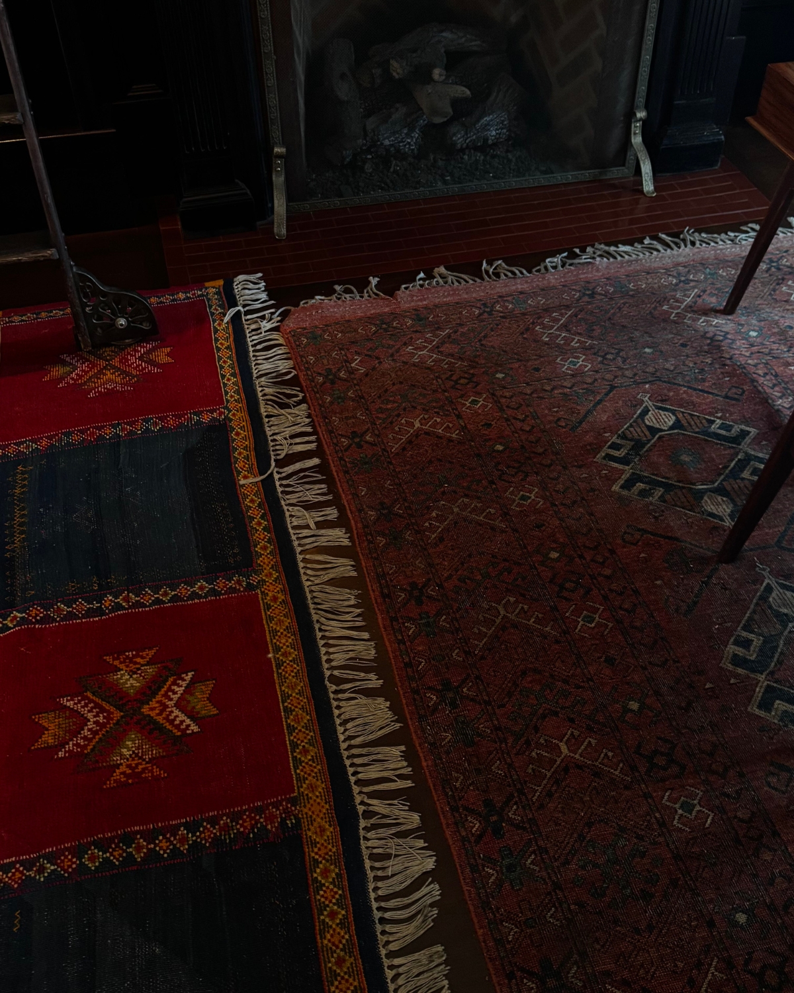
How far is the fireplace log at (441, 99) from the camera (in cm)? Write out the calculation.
Opposite edges: (412, 95), (470, 95)
Physical span: about 20.8 cm
Span in the image = 470 - 412 = 58 px
Focal length: about 930 px
Distance from the camera = focal length * physical span / span in the image = 930 * 20.8 / 58 = 333.5 cm
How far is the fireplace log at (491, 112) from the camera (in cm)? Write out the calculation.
Opposite edges: (455, 149), (519, 85)
Physical span: about 33.0 cm
Span in the image = sqrt((519 - 455)^2 + (149 - 85)^2) = 91 px
Distance from the camera = focal length * physical span / span in the image = 930 * 33.0 / 91 = 337.3 cm
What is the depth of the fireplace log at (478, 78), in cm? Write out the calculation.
Opposite edges: (468, 89), (505, 54)
Physical span: about 18.5 cm
Span in the image = sqrt((505 - 468)^2 + (89 - 54)^2) = 51 px
Distance from the camera = focal length * physical span / span in the image = 930 * 18.5 / 51 = 337.4 cm
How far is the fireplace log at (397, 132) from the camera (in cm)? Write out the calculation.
Opposite edges: (365, 122), (428, 122)
Physical span: about 22.8 cm
Span in the image = 428 - 365 = 63 px
Distance from the camera = focal length * physical span / span in the image = 930 * 22.8 / 63 = 336.6 cm
